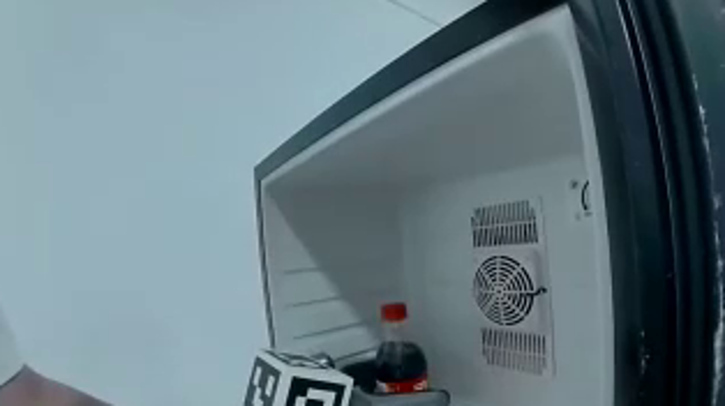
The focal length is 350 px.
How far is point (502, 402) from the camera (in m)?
0.415
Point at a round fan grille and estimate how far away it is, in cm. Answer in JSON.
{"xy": [504, 287], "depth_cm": 39.6}
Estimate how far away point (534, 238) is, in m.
0.363
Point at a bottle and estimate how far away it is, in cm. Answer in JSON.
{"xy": [400, 367], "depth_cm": 36.3}
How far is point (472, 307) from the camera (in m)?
0.439
